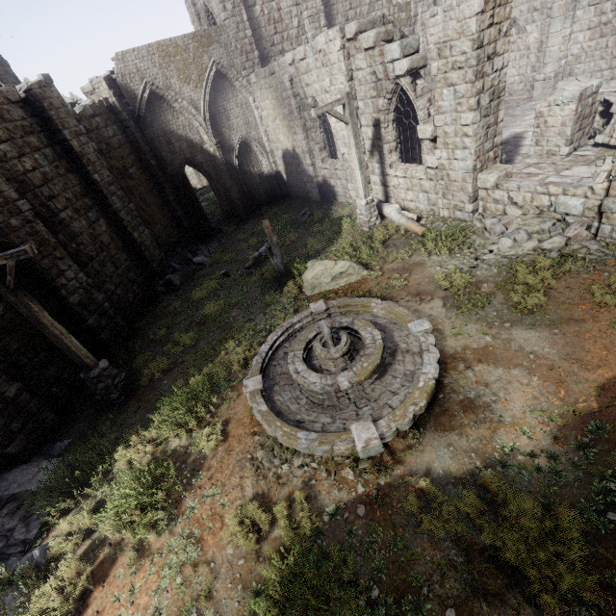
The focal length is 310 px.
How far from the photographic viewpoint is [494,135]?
364 inches

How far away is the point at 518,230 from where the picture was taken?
833 cm

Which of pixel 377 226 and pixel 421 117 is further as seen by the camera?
pixel 377 226

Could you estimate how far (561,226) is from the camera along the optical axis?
26.6 ft

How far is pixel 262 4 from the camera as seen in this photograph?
17.7 meters

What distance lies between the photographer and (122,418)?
834 cm

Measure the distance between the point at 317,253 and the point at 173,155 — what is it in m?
12.0

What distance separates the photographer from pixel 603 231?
7414 millimetres

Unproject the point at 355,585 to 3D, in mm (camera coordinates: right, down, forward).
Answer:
(625, 3645, 4043)

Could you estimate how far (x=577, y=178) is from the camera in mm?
10031

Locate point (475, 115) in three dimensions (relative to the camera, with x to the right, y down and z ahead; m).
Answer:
(4.68, -5.35, 8.58)

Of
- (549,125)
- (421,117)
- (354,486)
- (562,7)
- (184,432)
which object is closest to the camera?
(354,486)

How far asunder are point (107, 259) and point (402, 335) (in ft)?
40.6

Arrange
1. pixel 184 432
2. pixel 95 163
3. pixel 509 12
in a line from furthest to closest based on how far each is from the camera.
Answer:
pixel 95 163 > pixel 509 12 > pixel 184 432

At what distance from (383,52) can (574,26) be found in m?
14.5

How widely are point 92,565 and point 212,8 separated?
25.6 metres

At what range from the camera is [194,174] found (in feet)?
130

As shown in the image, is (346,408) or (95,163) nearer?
(346,408)

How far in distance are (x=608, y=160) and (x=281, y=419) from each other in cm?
1319

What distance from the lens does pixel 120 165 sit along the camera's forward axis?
592 inches

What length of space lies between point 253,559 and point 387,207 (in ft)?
39.0

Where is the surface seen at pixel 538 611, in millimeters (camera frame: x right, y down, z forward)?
(2574, 3391, 3439)

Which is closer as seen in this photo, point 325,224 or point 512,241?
point 512,241
